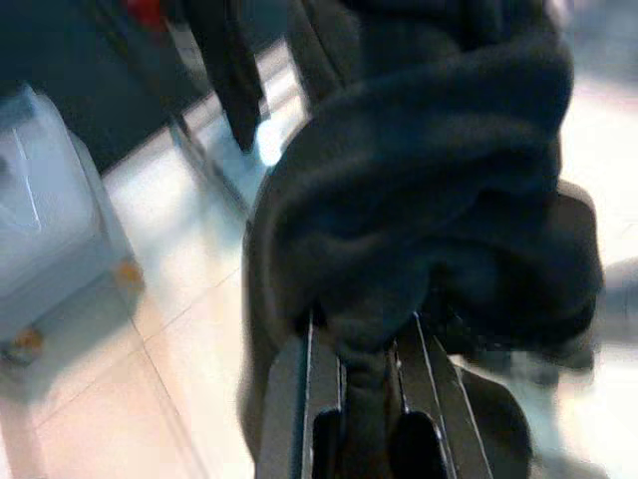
What is the distance between the camera and point 414,234?
roughly 3.2 inches

Could you check which is nearer to the camera, point 130,317 or point 363,381?
point 363,381

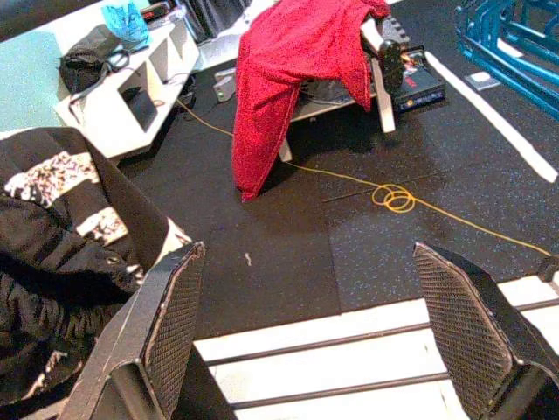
What is the distance between the camera and point 278,96?
roughly 44.7 inches

Could you check which is nearer to the camera, point 361,27 or point 522,388?
point 522,388

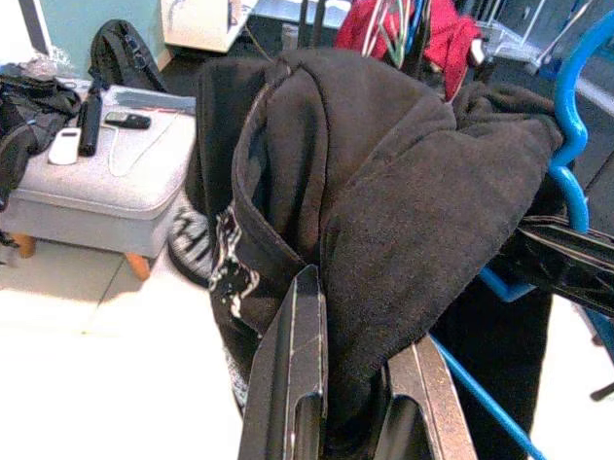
What is the distance between the camera and point 407,401?
roughly 2.6 inches

Could you check which is nearer to the camera, point 423,254 or point 394,146?
point 423,254

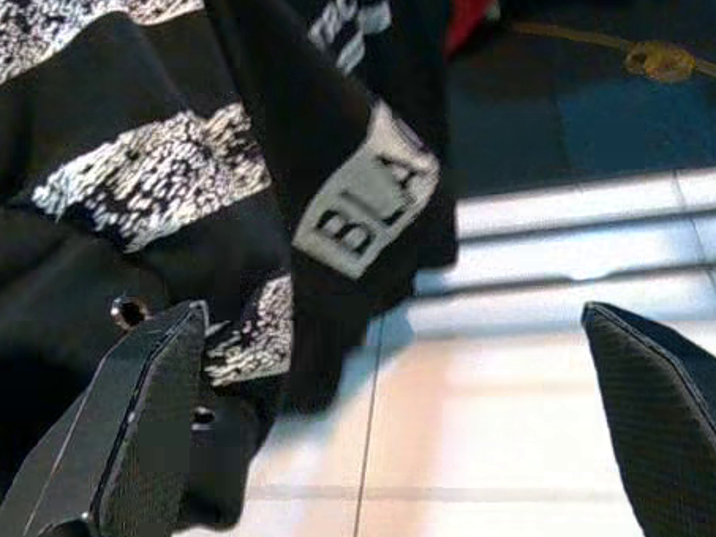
What is the distance between the camera and point 180,165?
roughly 9.1 inches

Could you check which is nearer to the camera, point 452,457 or point 21,190?
point 21,190

